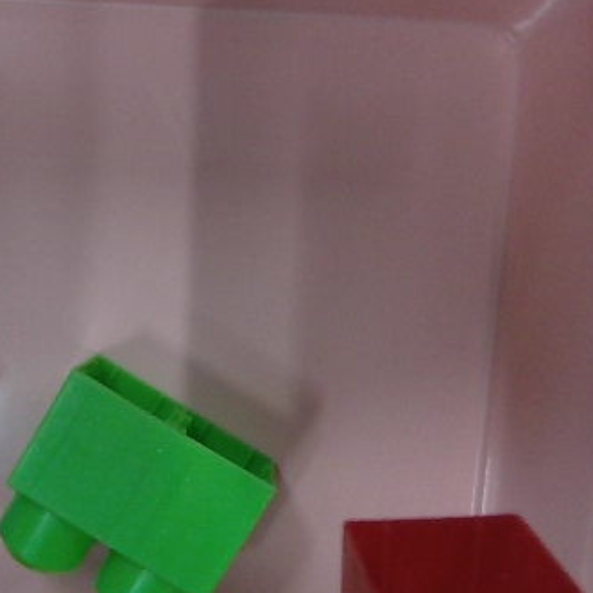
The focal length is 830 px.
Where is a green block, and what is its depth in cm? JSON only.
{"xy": [124, 470], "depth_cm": 22.4}
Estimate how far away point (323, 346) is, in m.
0.251
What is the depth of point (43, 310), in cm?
25.5
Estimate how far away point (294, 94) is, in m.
0.245
